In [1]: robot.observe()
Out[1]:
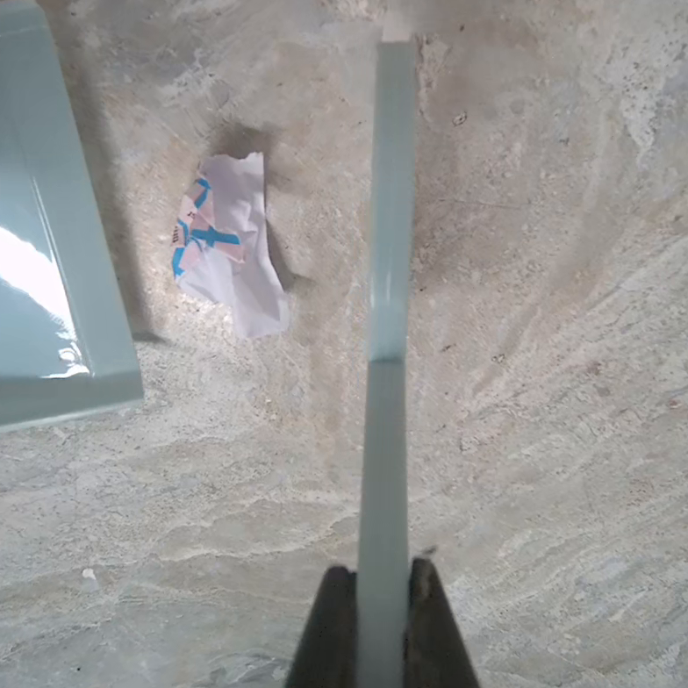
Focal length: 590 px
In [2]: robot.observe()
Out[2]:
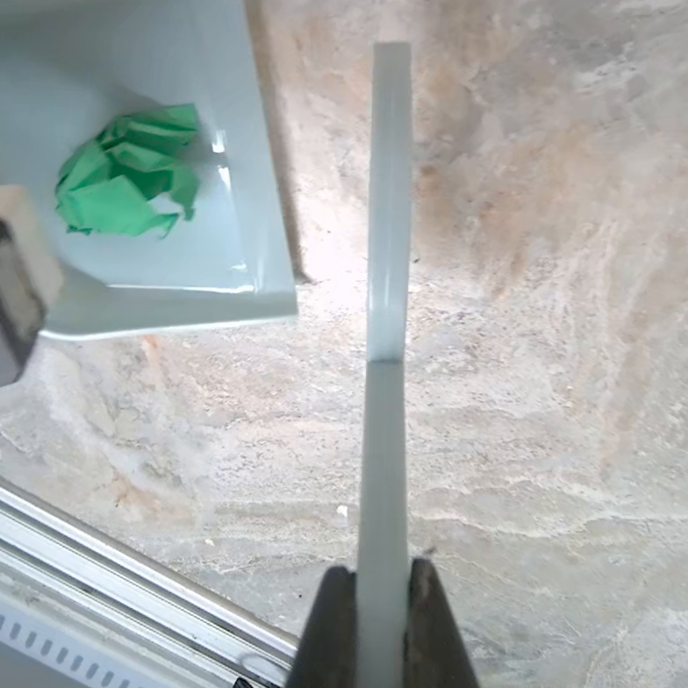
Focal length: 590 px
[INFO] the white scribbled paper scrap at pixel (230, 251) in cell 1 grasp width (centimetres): 4
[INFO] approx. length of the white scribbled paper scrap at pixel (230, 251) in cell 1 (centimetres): 7
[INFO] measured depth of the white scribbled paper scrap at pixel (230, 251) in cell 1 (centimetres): 22
